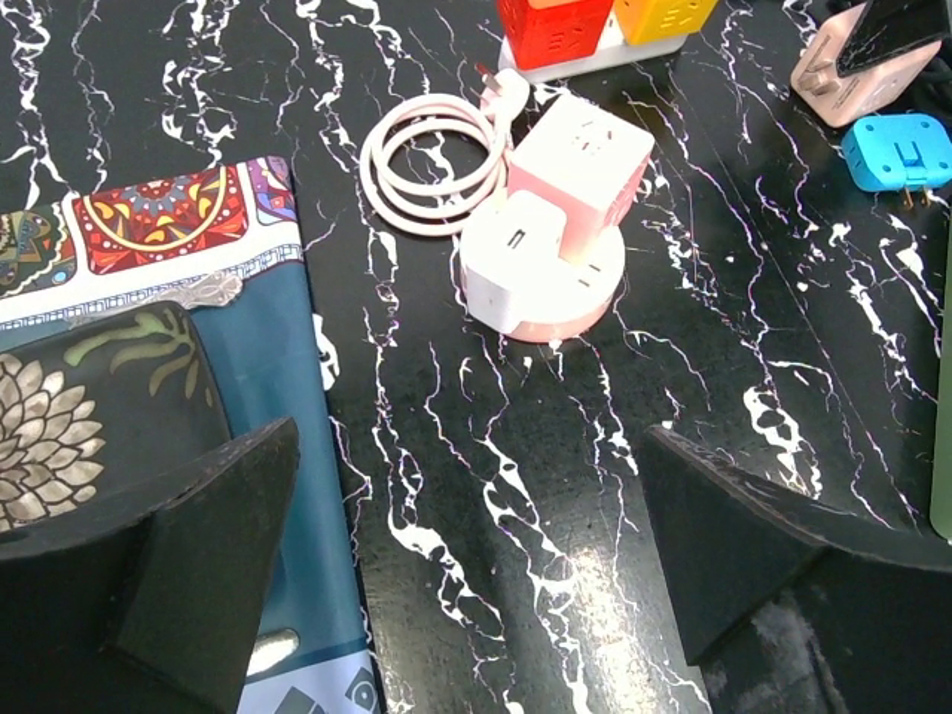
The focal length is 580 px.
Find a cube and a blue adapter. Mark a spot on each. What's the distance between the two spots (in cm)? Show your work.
Cube: pixel (546, 30), depth ≈ 37.1 cm
Blue adapter: pixel (897, 152), depth ≈ 39.5 cm
Gap across the image ≈ 25.5 cm
Depth gap = 39.5 - 37.1 = 2.4 cm
Distance = sqrt(gap across the image^2 + depth gap^2) = sqrt(25.5^2 + 2.4^2) = 25.6 cm
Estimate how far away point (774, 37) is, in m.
0.457
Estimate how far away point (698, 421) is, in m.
0.342
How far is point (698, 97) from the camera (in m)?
0.434
